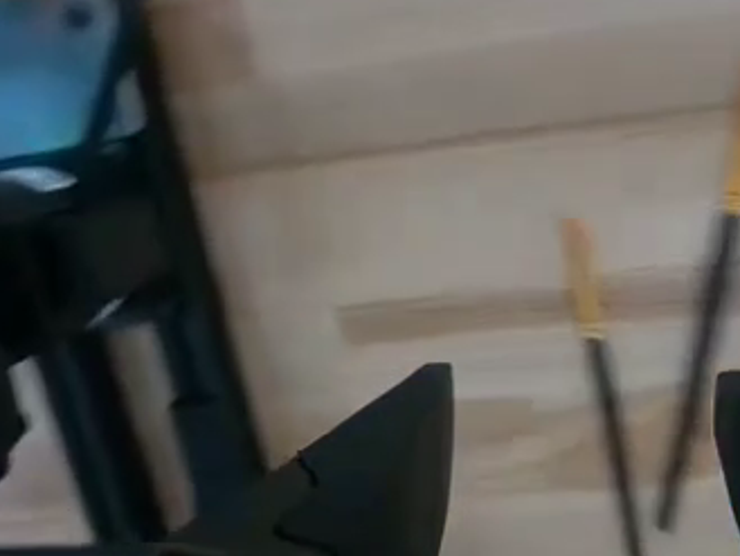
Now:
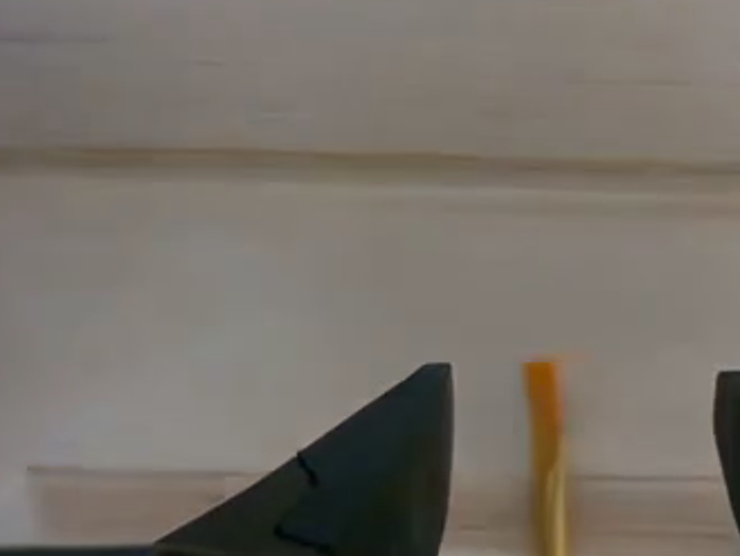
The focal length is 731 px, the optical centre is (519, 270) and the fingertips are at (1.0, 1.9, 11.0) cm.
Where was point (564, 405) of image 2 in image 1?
[588, 238]
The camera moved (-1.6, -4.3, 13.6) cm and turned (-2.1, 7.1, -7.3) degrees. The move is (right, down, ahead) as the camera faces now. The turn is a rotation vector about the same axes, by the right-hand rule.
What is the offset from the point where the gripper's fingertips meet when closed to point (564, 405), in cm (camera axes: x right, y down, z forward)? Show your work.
Same point in image 1: (588, 238)
Lens distortion: small
With the camera's turn undone = (588, 238) rotated by (2.1, -7.1, 7.3) degrees = (503, 215)
Parallax in y = 215 − 405 = -190 px
Pixels from centre = 215 − 270 = -55 px
Depth = (focal length × move down − pixels from centre × move ahead) ÷ parallax = (731 × (-4.3) − (-55) × 13.6) ÷ (-190) = (-3143.3 − (-748)) ÷ (-190) = -2395.3 ÷ (-190) = 12.6 cm
Right of the camera = (x − centre x) × depth ÷ focal length = (564 − 519) × 12.6 ÷ 731 = 0.8 cm
Down from the camera = (y − centre y) × depth ÷ focal length = (405 − 270) × 12.6 ÷ 731 = 2.3 cm
Offset = (right, down, depth) − fingertips = (0.8, 2.3, 12.6) − (1.0, 1.9, 11.0) = (-0.2, 0.4, 1.6) cm
Between the fingers? maybe
